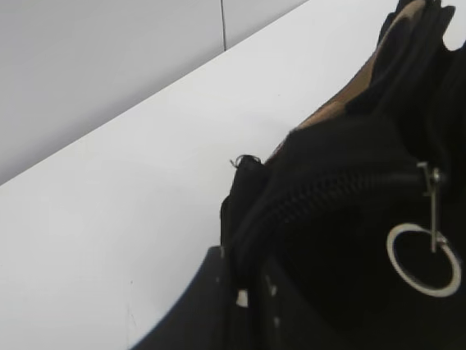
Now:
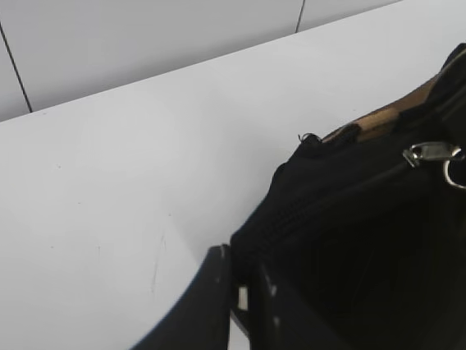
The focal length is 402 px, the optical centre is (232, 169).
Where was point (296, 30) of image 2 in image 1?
[225, 48]
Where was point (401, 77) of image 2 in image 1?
[341, 65]
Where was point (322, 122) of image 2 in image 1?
[275, 131]
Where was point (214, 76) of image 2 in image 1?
[152, 117]
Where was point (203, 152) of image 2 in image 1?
[157, 200]
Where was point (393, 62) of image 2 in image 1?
[329, 52]
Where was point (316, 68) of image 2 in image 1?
[254, 80]
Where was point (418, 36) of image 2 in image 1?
[345, 21]
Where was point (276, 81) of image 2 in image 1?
[217, 104]
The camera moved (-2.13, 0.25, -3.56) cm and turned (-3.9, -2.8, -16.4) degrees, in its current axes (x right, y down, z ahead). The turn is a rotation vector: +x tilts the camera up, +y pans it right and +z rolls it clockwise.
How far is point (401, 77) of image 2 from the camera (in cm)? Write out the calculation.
Match in image 1: (341, 65)
Lens distortion: small
Corrected for the turn = (341, 65) rotated by (3.9, 2.8, 16.4) degrees = (394, 73)
Shift in x = 394 - 401 = -7 px, too small to triangulate
Depth by eye ≈ 51.7 cm
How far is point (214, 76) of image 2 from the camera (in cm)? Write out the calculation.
Match in image 1: (152, 117)
Lens distortion: small
Corrected for the turn = (152, 117) rotated by (3.9, 2.8, 16.4) degrees = (193, 72)
Shift in x = 193 - 214 = -21 px
Pixels from centre = 193 - 232 = -39 px
Depth = (focal length · move right - pixels from centre · move ahead) / shift = (402 · (-2.13) - (-39) · (-3.56)) / (-21) = (-856.26 - 138.84) / (-21) = -995.1 / (-21) = 47.4 cm
